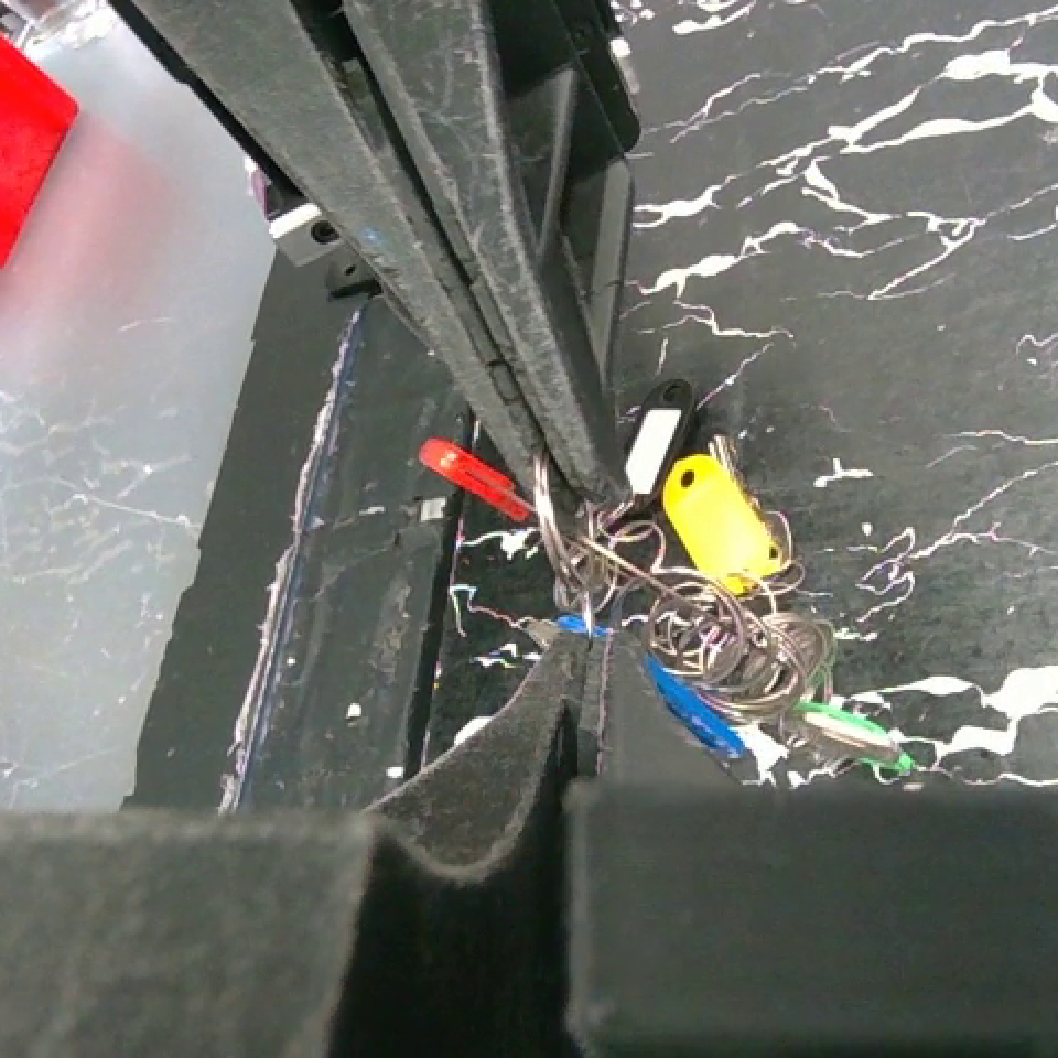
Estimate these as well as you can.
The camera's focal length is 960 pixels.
Side to side, the width of the yellow key near (724,519) is about one inch.
The distance between the lens and the yellow key near (724,519) is eleven inches.
The camera sees the green key near (854,728) at a depth of nine inches.
